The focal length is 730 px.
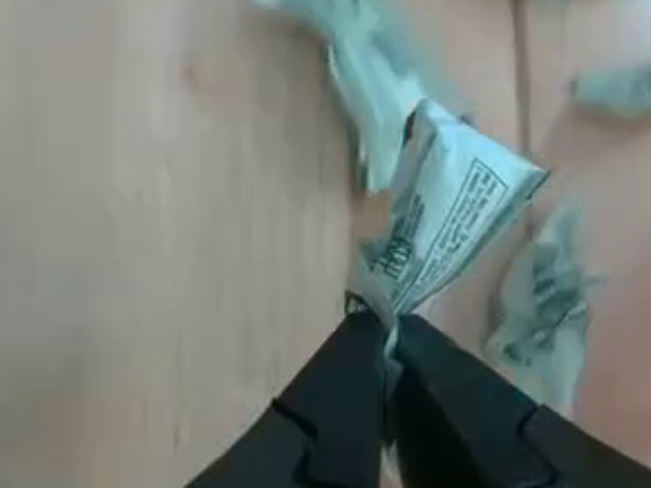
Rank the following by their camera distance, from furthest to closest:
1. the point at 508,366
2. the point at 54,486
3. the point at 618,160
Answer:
the point at 618,160, the point at 508,366, the point at 54,486

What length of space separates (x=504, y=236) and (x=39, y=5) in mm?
112

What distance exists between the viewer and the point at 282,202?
0.510 feet

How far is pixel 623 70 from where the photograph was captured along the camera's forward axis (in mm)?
186

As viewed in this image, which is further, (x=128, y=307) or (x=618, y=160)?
(x=618, y=160)

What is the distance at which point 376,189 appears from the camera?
15.7 cm

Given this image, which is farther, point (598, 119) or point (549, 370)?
point (598, 119)

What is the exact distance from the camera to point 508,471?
6.6 centimetres

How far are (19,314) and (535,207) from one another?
0.377 ft

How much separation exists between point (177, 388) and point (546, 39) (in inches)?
4.83

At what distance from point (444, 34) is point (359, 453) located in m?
0.13

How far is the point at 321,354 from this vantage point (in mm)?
91

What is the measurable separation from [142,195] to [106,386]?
0.04 metres

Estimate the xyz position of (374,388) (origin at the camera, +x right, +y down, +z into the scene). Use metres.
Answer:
(0.006, 0.016, 0.082)

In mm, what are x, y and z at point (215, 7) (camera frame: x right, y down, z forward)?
(-24, -52, 159)

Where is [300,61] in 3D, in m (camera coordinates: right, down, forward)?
(-0.005, -0.041, 0.162)

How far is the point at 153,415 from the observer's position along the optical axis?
5.54 inches

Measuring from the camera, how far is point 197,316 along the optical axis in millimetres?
146

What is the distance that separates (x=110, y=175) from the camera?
14.6cm

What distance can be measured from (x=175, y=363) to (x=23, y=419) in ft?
0.10

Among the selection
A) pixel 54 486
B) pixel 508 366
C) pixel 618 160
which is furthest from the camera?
pixel 618 160

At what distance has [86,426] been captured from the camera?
13.7 centimetres

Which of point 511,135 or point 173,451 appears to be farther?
point 511,135
